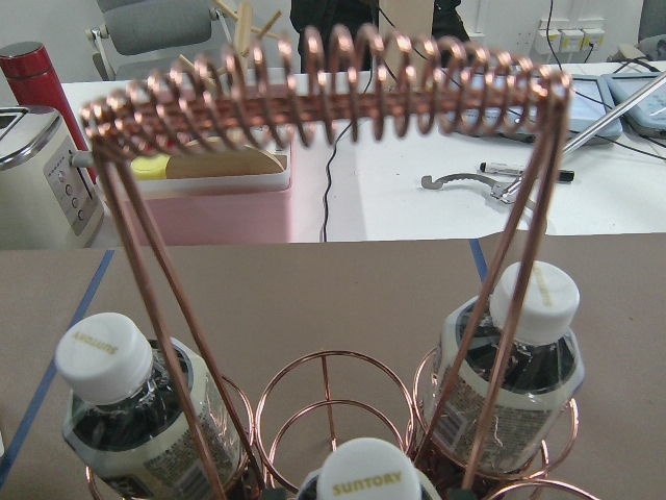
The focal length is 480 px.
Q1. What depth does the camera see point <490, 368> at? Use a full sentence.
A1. The depth of point <490, 368> is 20.7 cm.

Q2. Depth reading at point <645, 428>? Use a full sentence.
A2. Relative to the camera, point <645, 428> sits at a depth of 36.8 cm.

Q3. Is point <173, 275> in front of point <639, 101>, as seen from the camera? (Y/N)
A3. Y

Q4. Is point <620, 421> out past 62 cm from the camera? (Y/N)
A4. N

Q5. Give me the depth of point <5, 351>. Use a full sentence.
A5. The camera is separated from point <5, 351> by 44.5 cm.

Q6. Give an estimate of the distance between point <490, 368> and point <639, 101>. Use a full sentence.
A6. Point <639, 101> lies at a distance from point <490, 368> of about 86.2 cm.

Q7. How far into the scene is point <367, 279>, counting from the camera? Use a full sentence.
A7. Point <367, 279> has a depth from the camera of 49.2 cm.

